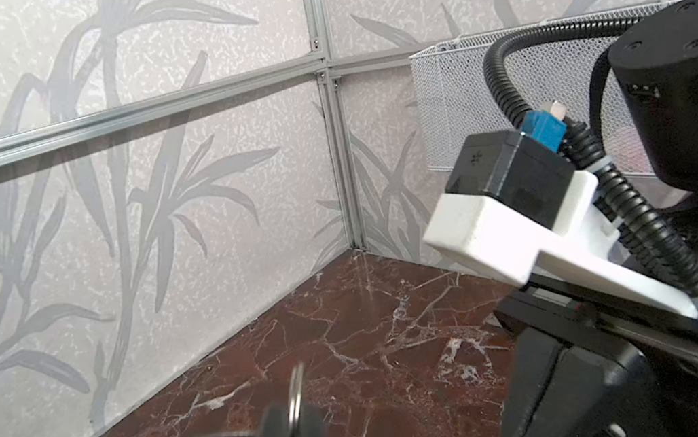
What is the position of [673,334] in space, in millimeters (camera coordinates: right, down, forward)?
(114, 37, 184)

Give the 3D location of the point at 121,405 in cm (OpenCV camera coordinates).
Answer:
(-34.4, 25.9, 67.7)

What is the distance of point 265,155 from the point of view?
34.11 inches

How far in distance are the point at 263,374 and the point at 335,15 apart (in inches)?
25.17

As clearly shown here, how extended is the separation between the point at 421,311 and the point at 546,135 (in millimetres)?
612

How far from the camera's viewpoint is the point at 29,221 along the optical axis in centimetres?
56.0

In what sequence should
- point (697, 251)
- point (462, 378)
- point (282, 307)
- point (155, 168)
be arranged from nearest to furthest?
point (697, 251)
point (462, 378)
point (155, 168)
point (282, 307)

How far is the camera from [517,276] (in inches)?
6.57

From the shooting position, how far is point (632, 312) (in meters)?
0.194

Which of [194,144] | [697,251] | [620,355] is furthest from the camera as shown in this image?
[194,144]

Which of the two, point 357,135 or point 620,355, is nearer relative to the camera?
point 620,355

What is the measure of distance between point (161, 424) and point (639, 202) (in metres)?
0.635

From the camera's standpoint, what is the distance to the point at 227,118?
787 mm

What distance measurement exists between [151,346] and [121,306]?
86mm

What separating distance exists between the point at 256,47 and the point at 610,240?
0.752 m

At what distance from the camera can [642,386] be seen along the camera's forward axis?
18.1 centimetres

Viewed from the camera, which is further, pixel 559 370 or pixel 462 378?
pixel 462 378

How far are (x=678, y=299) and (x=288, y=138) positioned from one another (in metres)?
0.782

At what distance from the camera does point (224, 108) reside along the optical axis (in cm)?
77.8

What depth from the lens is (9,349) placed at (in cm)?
56.0

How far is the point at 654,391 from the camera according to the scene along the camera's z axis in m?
0.184

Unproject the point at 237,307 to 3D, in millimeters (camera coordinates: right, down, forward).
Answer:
(-209, 149, 839)

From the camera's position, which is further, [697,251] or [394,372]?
[394,372]
